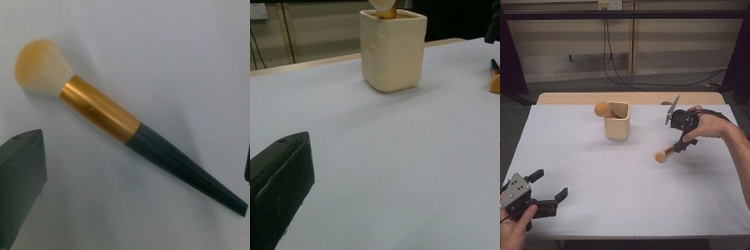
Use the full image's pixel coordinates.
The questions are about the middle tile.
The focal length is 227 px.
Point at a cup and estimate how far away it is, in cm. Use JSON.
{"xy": [393, 49], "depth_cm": 31.3}
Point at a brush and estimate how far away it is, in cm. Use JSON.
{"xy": [498, 80], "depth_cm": 37.0}
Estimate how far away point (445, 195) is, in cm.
20.0
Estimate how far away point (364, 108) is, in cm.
31.7
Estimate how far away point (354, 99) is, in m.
0.338
